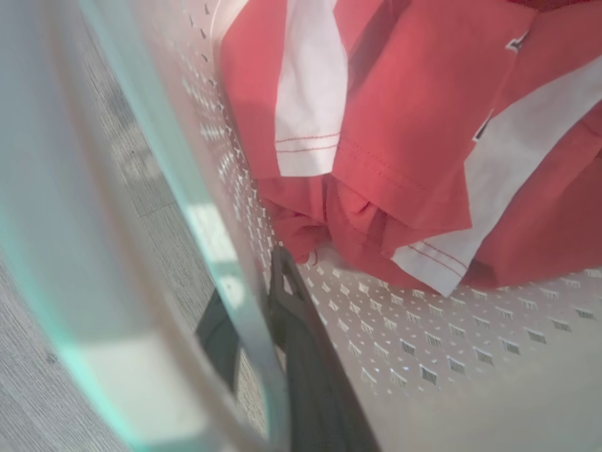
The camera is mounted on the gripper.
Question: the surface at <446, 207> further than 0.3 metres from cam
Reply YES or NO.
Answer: NO

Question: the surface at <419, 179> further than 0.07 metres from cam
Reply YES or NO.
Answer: YES

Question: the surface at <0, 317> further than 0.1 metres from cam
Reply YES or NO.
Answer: YES

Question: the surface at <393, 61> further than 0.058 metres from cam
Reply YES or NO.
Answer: YES

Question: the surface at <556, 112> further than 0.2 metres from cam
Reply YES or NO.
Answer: NO

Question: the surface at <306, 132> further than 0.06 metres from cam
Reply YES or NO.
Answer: YES

